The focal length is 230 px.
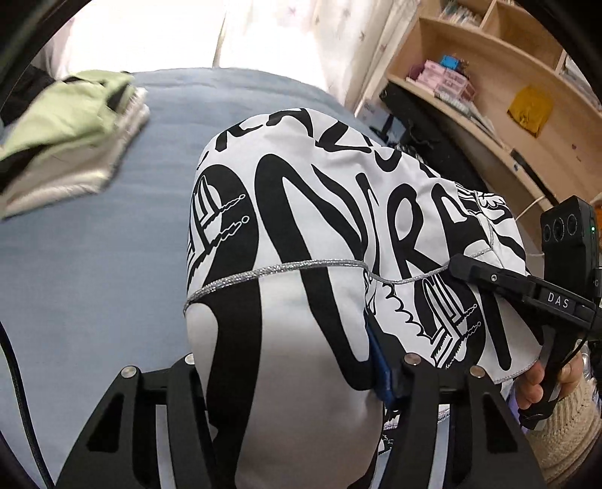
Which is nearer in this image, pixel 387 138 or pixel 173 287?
pixel 173 287

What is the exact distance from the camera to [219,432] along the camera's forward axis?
0.207 ft

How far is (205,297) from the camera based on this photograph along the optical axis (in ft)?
0.26

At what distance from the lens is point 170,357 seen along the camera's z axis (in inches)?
7.07

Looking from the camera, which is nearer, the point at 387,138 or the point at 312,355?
the point at 312,355

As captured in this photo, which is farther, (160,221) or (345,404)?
(160,221)

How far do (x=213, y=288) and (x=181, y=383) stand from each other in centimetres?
3.7

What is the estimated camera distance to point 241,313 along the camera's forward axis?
0.07 meters

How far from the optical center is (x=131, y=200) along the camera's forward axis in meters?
0.26

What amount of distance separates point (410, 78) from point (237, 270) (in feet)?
4.34

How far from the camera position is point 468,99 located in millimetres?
674

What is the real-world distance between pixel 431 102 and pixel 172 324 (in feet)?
3.62

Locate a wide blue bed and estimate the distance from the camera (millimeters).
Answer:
(113, 263), 207 millimeters

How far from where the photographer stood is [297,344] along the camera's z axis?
0.07m

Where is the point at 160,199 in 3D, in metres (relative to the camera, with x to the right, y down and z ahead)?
(-0.198, -0.080, 0.280)

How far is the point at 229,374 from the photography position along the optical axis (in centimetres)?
6.8

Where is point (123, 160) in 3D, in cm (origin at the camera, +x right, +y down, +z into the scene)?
(-31.3, -16.9, 29.7)

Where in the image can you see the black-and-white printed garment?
(339, 233)

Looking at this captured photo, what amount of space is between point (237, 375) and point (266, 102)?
2.447 feet
